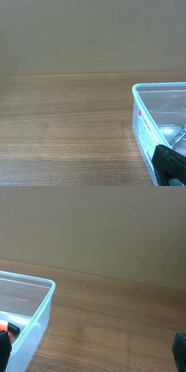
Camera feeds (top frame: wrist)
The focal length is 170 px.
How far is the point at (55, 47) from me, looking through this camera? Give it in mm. 579mm.
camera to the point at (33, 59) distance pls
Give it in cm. It's roughly 59cm from the lens.
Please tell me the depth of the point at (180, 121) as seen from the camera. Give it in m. Maybe 0.38m.
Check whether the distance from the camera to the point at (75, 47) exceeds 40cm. Yes
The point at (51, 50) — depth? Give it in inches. The depth is 23in.
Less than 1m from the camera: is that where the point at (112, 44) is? Yes
